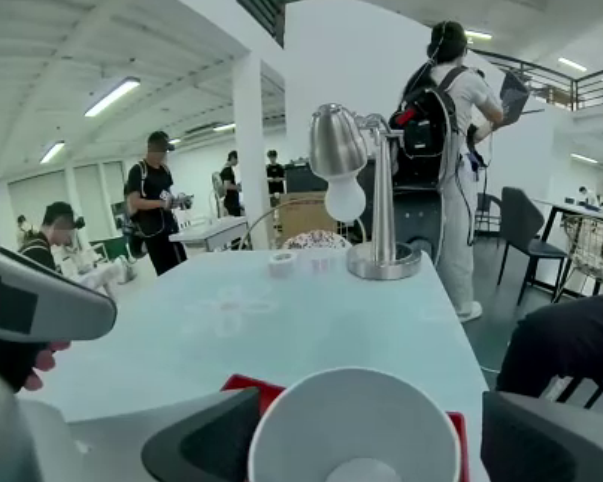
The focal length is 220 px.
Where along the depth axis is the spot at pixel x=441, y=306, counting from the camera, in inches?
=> 9.9 inches.
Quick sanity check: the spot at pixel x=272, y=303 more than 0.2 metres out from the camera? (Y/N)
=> Y.
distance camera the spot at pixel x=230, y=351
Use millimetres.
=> 246 millimetres.
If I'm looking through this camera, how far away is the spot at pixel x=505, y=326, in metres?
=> 0.944 metres.
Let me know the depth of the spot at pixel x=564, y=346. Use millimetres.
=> 239 millimetres.
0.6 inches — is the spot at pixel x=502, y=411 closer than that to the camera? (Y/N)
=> N.
